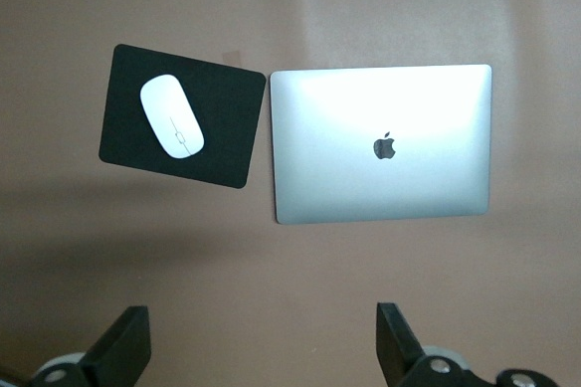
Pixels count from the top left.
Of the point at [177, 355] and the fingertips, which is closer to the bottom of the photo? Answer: The point at [177, 355] is nearer the bottom of the photo than the fingertips.
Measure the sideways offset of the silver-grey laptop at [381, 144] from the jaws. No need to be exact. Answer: The left/right gap between the gripper fingers and the silver-grey laptop at [381, 144] measures 137 mm to the right.
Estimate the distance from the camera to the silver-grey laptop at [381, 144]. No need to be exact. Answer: In this image, the depth of the silver-grey laptop at [381, 144] is roughly 534 mm.
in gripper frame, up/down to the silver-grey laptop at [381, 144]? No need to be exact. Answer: The gripper's vertical error to the silver-grey laptop at [381, 144], expressed in its own frame, is 61 mm up.
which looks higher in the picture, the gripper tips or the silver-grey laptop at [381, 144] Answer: The silver-grey laptop at [381, 144] is higher in the picture.
